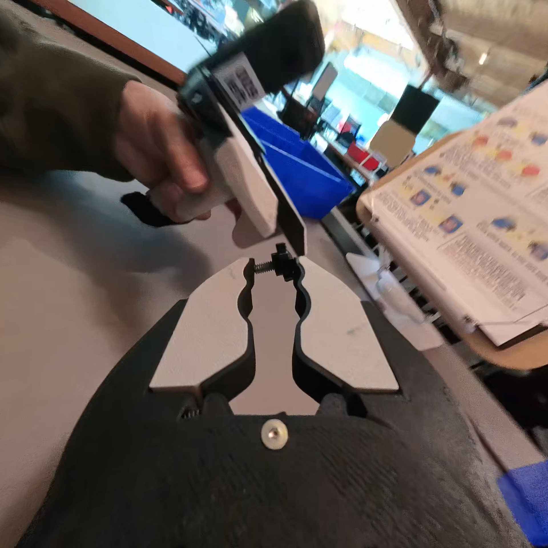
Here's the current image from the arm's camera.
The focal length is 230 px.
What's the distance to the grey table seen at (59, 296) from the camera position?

159 millimeters

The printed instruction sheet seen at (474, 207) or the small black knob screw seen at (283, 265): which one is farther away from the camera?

the printed instruction sheet

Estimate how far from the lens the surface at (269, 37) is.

160 millimeters

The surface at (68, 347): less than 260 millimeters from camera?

yes

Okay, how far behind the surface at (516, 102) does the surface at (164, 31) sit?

429 millimeters

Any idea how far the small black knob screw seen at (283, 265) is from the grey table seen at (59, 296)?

157 millimeters

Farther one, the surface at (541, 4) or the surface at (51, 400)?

the surface at (541, 4)

